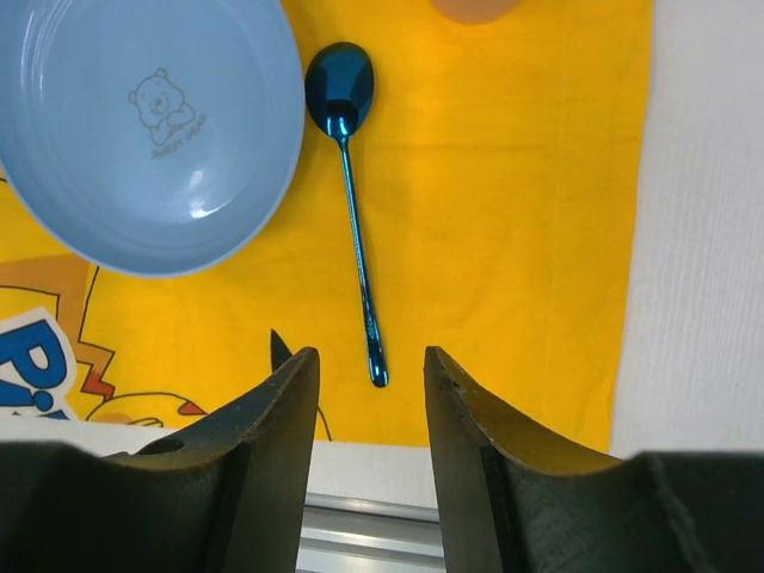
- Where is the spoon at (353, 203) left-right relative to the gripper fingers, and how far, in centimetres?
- Left: 1.2 cm.
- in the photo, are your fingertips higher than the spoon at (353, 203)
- No.
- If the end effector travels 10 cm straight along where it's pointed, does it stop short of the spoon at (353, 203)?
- Yes.
